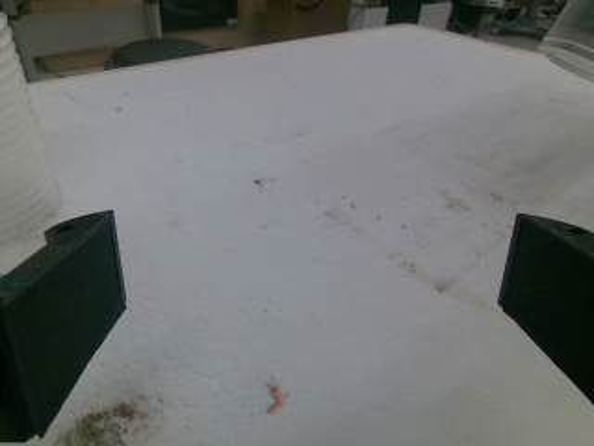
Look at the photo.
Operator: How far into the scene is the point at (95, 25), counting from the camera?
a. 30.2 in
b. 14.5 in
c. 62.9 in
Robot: c. 62.9 in
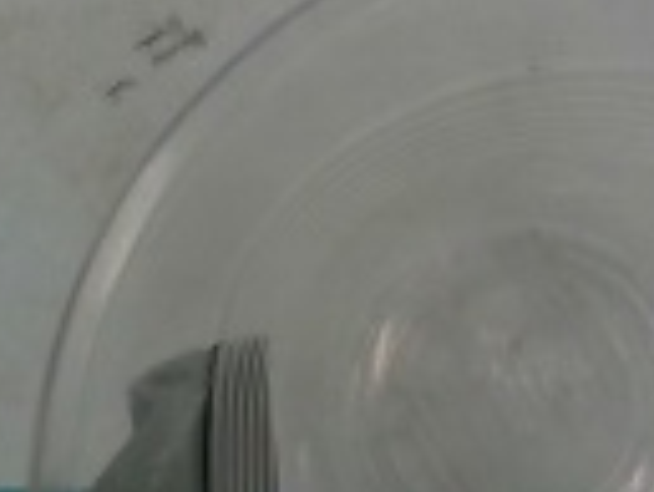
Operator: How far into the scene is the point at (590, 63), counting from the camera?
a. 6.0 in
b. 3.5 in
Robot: a. 6.0 in
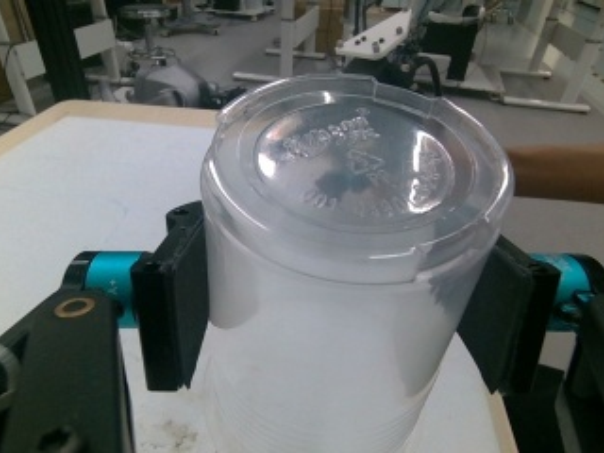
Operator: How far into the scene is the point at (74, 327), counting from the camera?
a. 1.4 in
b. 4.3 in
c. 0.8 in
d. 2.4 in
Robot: d. 2.4 in
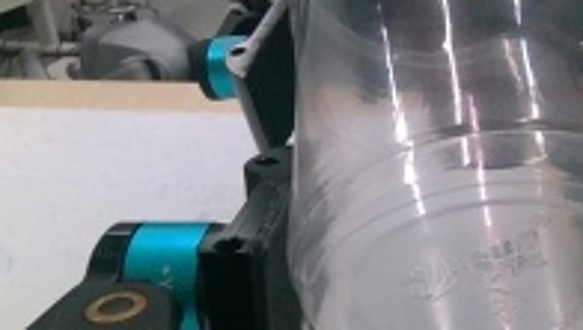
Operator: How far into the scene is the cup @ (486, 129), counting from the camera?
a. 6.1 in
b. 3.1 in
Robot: b. 3.1 in
